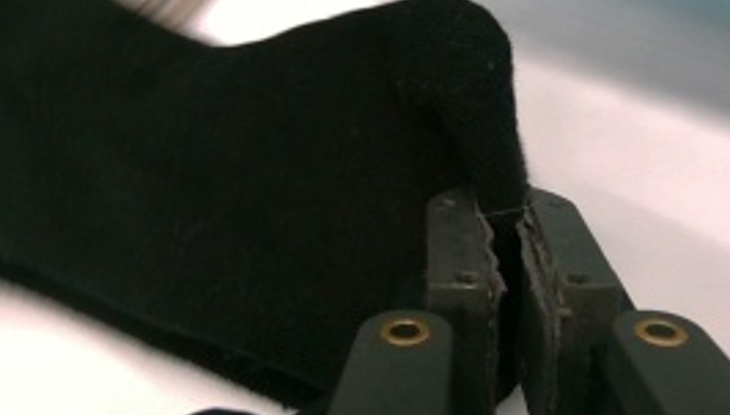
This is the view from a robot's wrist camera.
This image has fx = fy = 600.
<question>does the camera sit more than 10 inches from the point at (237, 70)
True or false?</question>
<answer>False</answer>
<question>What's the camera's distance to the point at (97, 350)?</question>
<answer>It's roughly 5.6 inches from the lens.</answer>
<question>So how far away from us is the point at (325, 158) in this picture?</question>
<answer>The camera is 4.7 inches from the point at (325, 158).</answer>
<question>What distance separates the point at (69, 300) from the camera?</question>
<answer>Maybe 5.3 inches.</answer>
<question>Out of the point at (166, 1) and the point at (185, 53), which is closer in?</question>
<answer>The nearer one is the point at (185, 53).</answer>
